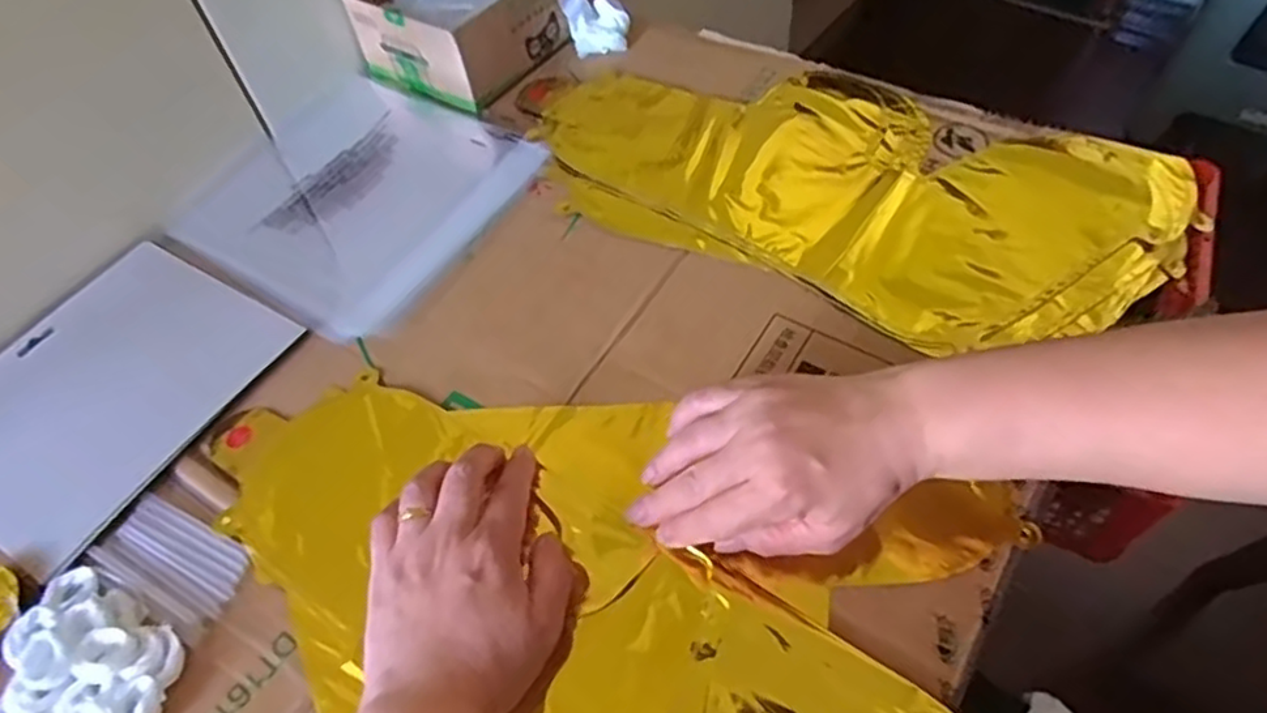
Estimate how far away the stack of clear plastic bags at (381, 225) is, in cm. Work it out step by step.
Edges: (168, 235), (547, 150)
Actual span ≈ 28.7 cm
Span in the image = √((547 − 168)² + (235 − 150)²) = 388 px
Focal length ≈ 790 px
Distance = focal length × actual span / span in the image = 790 × 28.7 / 388 = 58.4 cm
